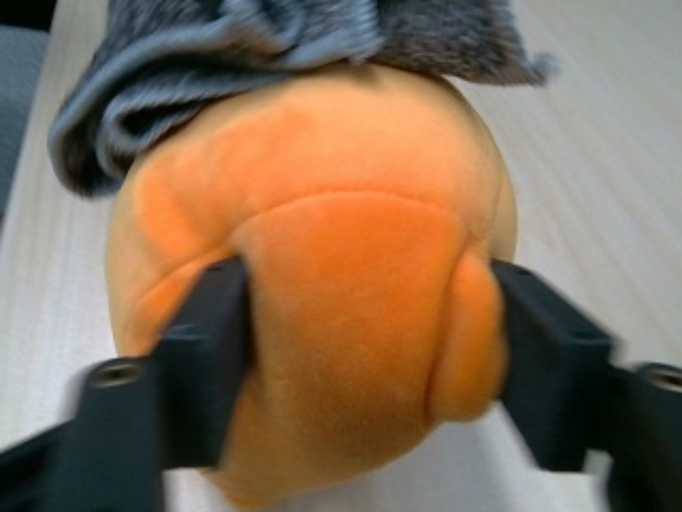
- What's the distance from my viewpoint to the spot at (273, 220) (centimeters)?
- 8.4 cm.
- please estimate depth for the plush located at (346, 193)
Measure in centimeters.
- 8.3 cm.
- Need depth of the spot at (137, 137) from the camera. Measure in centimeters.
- 10.1 cm.
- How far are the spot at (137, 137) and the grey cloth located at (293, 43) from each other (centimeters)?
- 4.0 cm.
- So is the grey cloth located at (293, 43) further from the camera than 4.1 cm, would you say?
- Yep.
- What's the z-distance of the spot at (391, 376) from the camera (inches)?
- 3.3 in.
